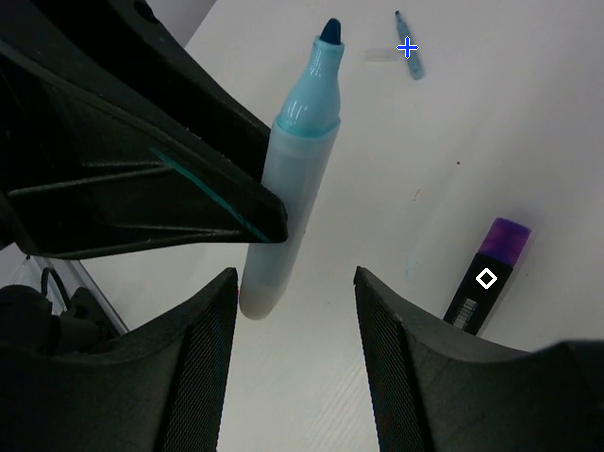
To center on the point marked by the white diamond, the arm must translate right.
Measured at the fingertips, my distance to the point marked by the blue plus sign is 34 cm.
